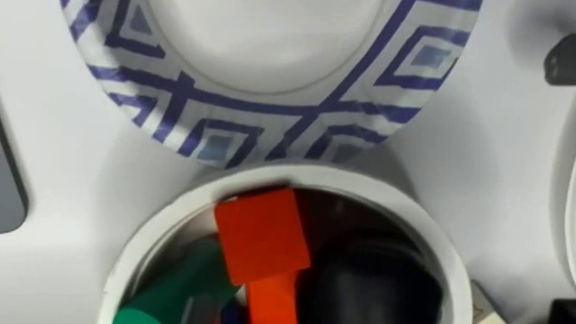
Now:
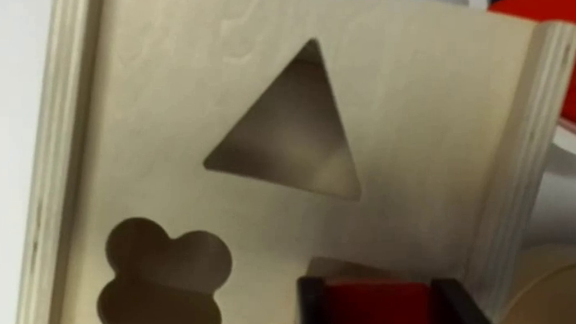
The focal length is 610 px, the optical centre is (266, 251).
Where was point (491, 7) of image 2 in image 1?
out of view
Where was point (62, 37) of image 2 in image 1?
out of view
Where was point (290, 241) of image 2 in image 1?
out of view
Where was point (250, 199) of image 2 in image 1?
out of view
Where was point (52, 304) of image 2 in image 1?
out of view
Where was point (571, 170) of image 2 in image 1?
out of view
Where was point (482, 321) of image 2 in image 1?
on the gripper
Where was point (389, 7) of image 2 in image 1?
out of view
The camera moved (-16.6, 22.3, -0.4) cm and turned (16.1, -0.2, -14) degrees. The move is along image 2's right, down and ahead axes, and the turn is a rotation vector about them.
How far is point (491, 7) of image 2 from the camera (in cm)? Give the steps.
Match in image 1: out of view, so can't triangulate
Depth ≈ 23.8 cm
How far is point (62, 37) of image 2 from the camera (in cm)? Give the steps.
Match in image 1: out of view, so can't triangulate
Depth ≈ 16.2 cm
